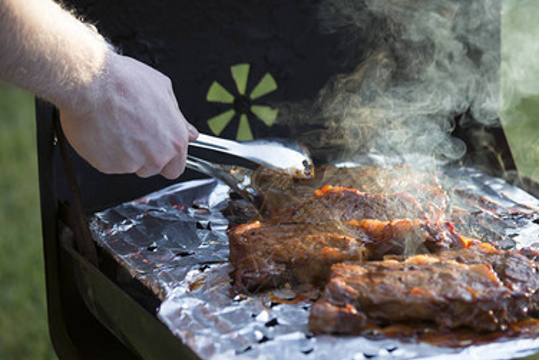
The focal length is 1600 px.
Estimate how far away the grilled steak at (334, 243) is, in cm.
137.4
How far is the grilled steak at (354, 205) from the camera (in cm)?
144.9
